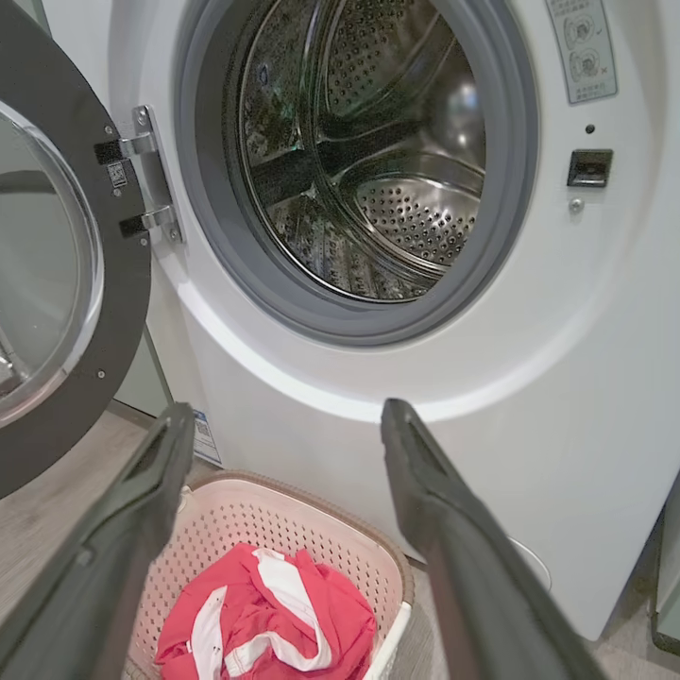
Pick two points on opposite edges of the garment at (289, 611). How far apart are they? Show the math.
Real span ≈ 23.1 cm
Endpoints: (171, 611), (371, 611)
Apparent span = 371 - 171 = 200 px
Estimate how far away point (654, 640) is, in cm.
46.6
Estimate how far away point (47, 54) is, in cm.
39.9
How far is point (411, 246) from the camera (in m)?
0.748
